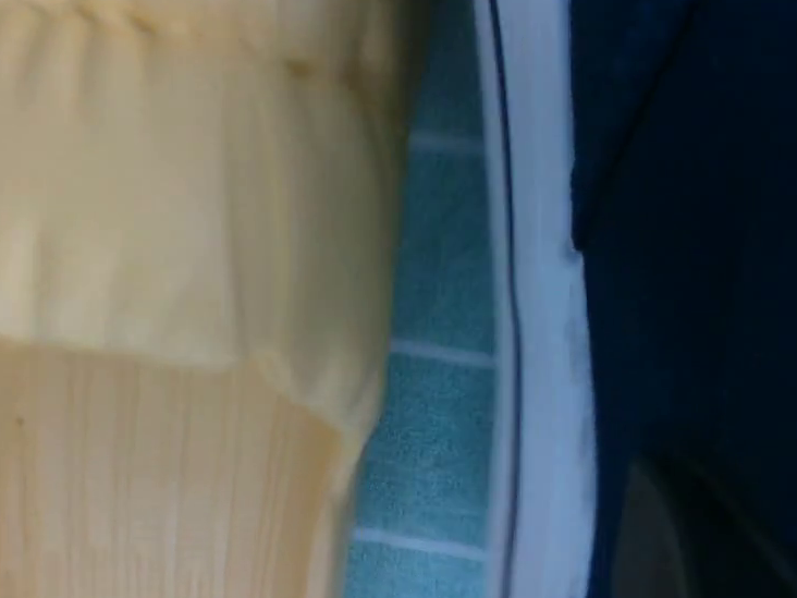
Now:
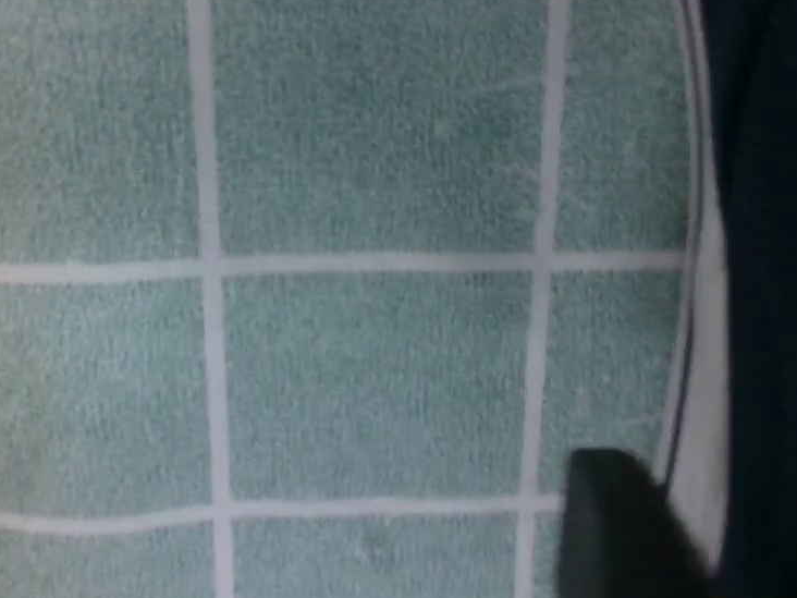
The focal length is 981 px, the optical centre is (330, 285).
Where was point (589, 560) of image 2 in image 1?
on the gripper
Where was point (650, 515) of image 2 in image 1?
on the gripper
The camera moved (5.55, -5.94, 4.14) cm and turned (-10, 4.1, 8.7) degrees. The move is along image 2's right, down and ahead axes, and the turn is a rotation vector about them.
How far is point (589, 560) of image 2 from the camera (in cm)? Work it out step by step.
In image 1: it moves with the camera, so can't triangulate
Depth by eye ~ 9.9 cm
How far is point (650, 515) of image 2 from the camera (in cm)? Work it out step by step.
In image 1: it moves with the camera, so can't triangulate
Depth by eye ~ 9.9 cm
